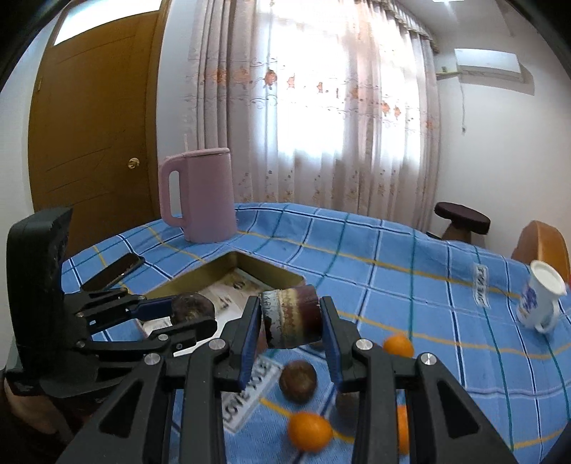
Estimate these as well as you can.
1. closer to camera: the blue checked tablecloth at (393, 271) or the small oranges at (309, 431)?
The small oranges.
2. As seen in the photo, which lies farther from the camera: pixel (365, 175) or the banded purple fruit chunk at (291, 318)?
Pixel (365, 175).
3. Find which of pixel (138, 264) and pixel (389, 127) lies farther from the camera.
Pixel (389, 127).
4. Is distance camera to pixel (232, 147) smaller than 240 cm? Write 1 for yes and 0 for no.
1
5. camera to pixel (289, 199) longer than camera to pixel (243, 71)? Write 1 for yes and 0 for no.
1
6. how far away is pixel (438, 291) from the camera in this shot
About 31.0 cm.
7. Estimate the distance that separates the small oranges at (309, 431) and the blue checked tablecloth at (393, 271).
About 32.1 cm.
